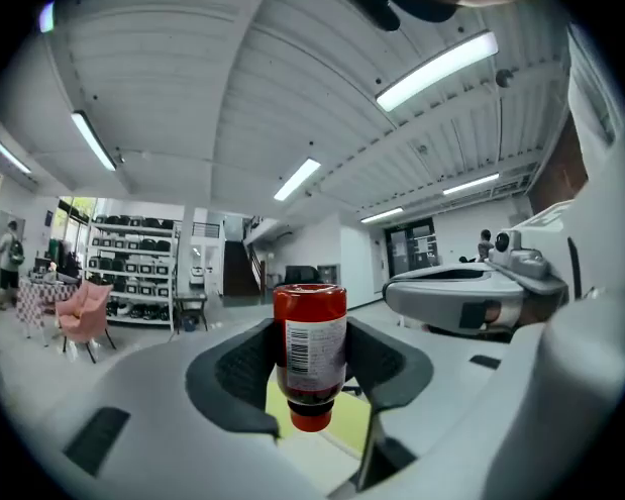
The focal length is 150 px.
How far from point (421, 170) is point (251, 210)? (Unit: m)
3.800 metres or so.

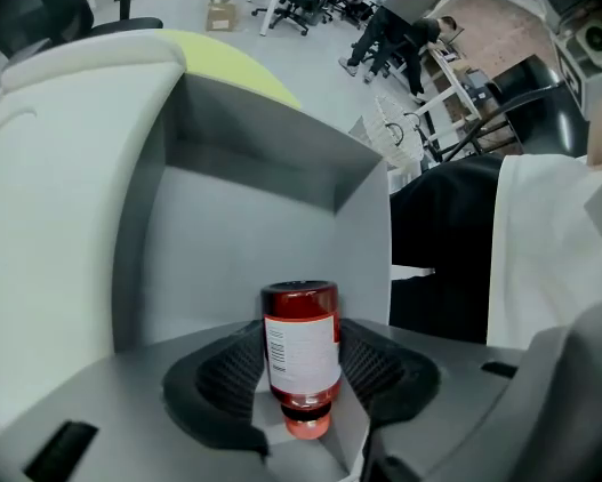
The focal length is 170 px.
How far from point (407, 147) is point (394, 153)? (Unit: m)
0.189 metres or so.

